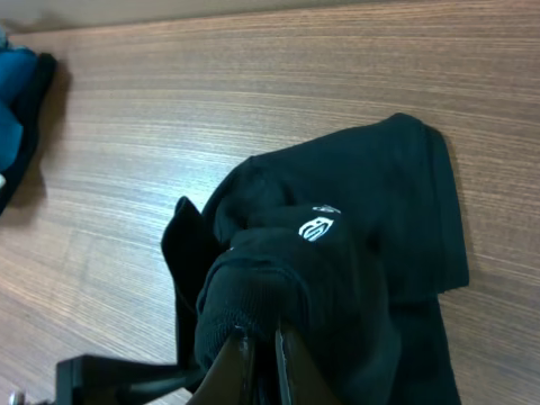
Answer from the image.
Operator: So how far away from us is point (19, 286) in this picture in cm?
Robot: Roughly 44.7 cm.
Operator: Depth of point (447, 267) from the viewer in cm?
Robot: Roughly 25.5 cm.
Operator: Calculate the distance from point (447, 267) to point (19, 286). (Unit: cm)
Robot: They're about 47.7 cm apart.
Operator: what is distance between point (119, 126) and point (47, 227)
(Unit: cm)
Robot: roughly 15.6 cm
Operator: Where along the depth axis is point (435, 314), counting from the camera in cm?
Robot: I'd say 25.0 cm.
